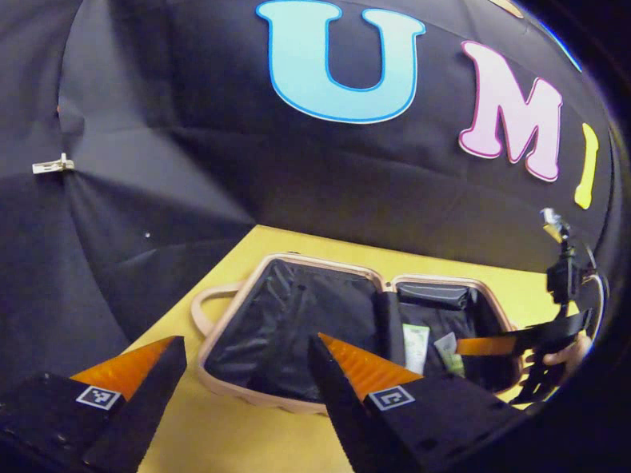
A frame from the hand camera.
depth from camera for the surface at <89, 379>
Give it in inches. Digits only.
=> 2.4
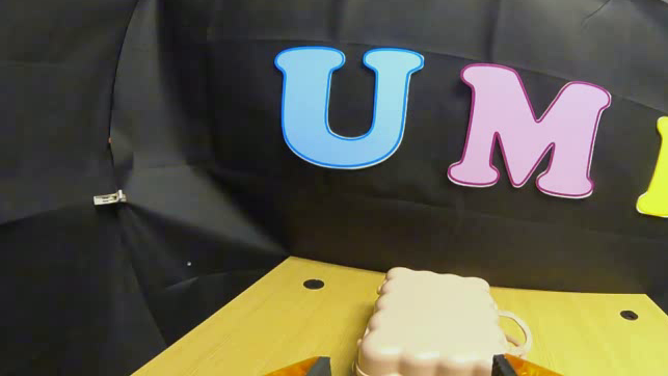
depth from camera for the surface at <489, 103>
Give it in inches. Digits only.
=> 25.8
